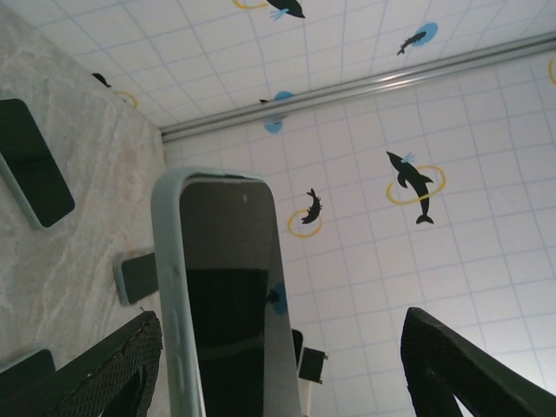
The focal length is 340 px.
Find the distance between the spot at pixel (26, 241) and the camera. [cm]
Close to 37.9 cm.
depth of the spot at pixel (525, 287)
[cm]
Maybe 71.6 cm.
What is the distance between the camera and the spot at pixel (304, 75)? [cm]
Around 74.3 cm.
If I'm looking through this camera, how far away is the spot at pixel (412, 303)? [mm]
The camera is 742 mm from the spot at pixel (412, 303).
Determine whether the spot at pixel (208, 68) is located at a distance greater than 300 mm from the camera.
yes
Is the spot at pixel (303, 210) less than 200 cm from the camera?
yes
